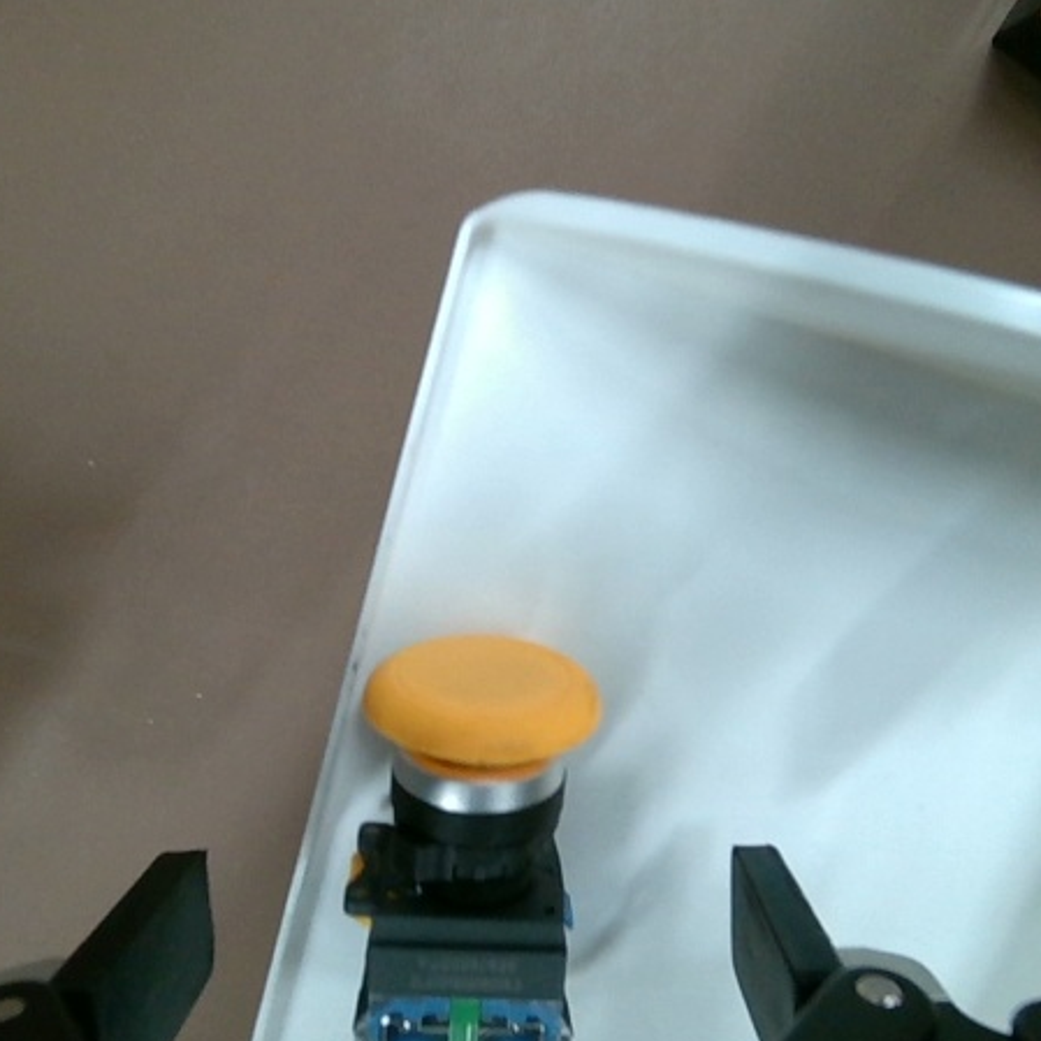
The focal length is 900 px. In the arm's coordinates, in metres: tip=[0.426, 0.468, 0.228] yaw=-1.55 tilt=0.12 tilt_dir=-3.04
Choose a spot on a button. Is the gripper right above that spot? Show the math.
Button: pixel (481, 780)
Going straight down, the gripper lands at: (478, 759)
Gap right in the image ≈ 0.000 m
Gap up in the image ≈ -0.007 m
Image right, in the arm's axes = (cos(yaw), sin(yaw)) = (cos(-1.55), sin(-1.55)) = (0.021, -1.000)
Image up, in the arm's axes = (-sin(yaw), cos(yaw)) = (1.000, 0.021)
Move = gap right * image right + gap up * image up = 0.000 * (0.021, -1.000) + (-0.007) * (1.000, 0.021) = (-0.007, 0.000) m
Goal = tip + move = (0.426, 0.468) + (-0.007, 0.000) = (0.419, 0.468) m
Distance to move = sqrt((-0.007)^2 + 0.000^2) = 0.007 m
Lined up (within 0.02 m)? 0.007 < 0.02, so yes
